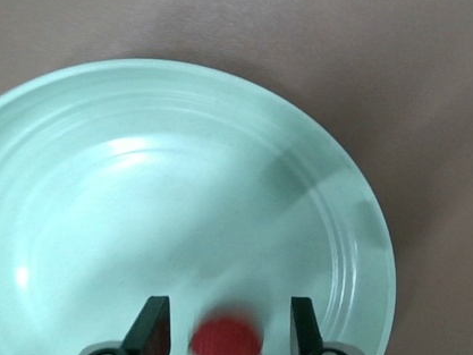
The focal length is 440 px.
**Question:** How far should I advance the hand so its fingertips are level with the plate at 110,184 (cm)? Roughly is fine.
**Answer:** 3 centimetres

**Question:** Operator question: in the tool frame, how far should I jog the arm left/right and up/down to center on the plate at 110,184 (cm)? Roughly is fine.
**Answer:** 5 centimetres to the left, 5 centimetres up

